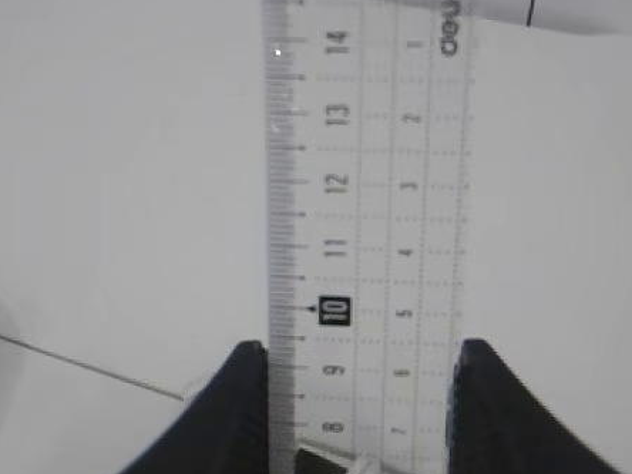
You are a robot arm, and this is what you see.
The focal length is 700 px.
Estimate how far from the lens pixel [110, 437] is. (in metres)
Roughly 0.403 metres.
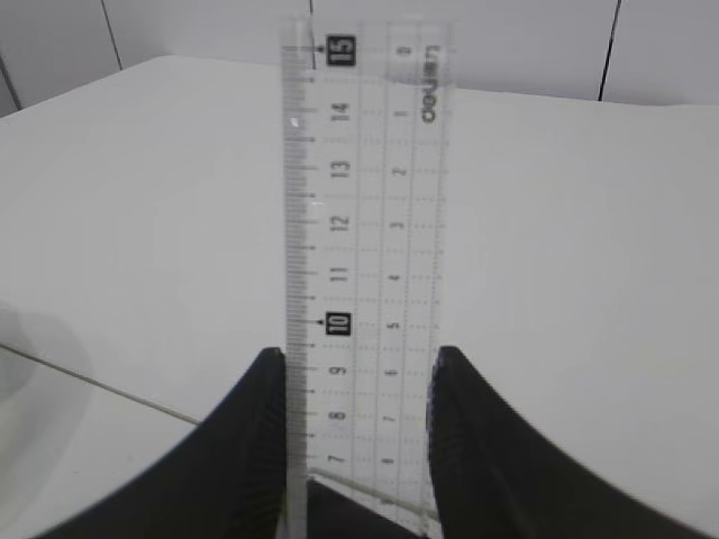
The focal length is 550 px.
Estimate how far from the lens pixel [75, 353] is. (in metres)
Roughly 0.353 metres.
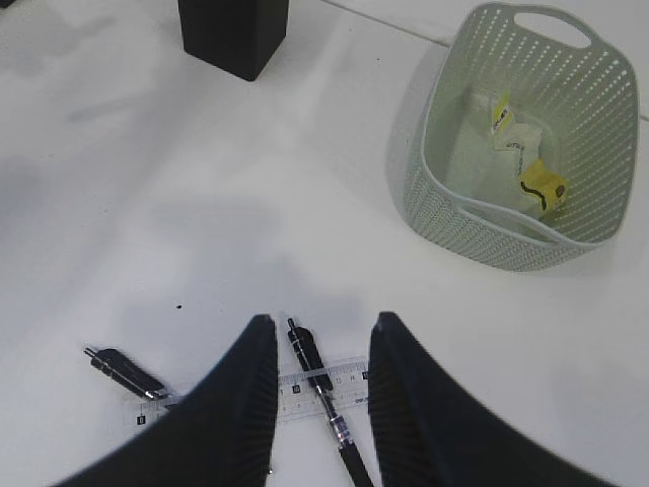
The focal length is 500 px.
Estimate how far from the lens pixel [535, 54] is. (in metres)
Roughly 0.457 metres.
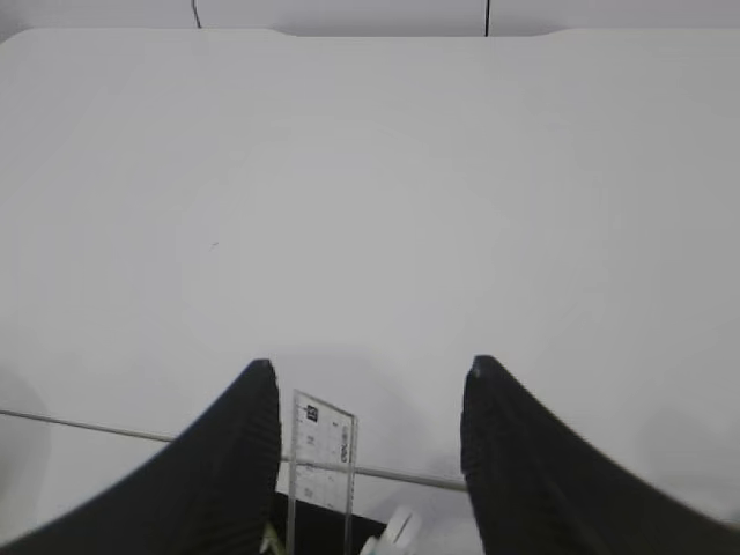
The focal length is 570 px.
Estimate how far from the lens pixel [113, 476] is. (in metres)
Roughly 0.326 metres.
